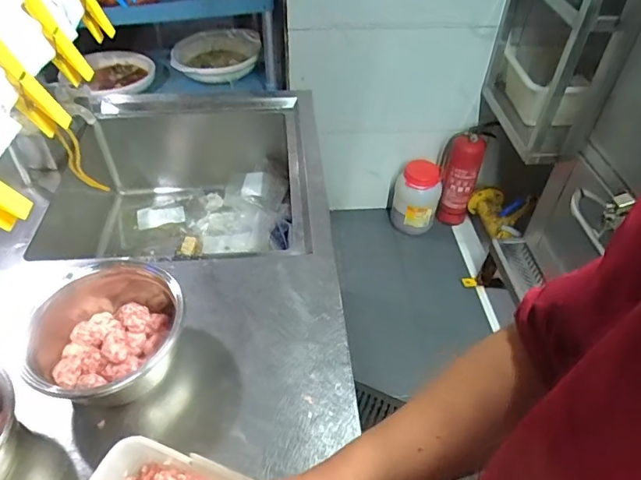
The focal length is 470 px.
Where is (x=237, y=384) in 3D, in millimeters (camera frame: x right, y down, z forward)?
(-119, 207, 675)

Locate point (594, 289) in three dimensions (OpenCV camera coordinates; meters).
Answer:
(0.185, 0.033, 0.320)

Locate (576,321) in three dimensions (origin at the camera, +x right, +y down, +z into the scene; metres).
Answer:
(0.180, 0.057, 0.332)

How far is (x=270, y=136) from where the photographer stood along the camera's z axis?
1.29 metres

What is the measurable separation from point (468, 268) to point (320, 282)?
1360 mm

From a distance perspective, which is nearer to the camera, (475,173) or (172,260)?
(172,260)

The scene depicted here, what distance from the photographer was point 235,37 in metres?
2.05

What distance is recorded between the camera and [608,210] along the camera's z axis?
112.9cm

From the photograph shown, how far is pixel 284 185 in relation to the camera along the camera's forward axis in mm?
1355

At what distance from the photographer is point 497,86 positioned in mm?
1567

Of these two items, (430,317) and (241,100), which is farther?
(430,317)

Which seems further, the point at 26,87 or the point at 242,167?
the point at 242,167

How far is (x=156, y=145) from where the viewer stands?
1330 millimetres

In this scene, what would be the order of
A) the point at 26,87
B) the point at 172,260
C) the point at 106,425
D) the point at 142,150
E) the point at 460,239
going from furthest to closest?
the point at 460,239
the point at 142,150
the point at 172,260
the point at 106,425
the point at 26,87

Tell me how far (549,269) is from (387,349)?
25.86 inches

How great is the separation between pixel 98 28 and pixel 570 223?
151.1cm

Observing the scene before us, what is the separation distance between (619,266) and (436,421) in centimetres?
18.7

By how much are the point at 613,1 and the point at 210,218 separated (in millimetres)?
1141

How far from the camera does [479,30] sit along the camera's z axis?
58.83 inches

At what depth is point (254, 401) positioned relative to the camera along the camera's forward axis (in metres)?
0.66

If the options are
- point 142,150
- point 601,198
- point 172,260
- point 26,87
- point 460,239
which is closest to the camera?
point 26,87

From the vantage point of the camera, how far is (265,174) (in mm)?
1365

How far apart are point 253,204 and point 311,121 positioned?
27.5 centimetres
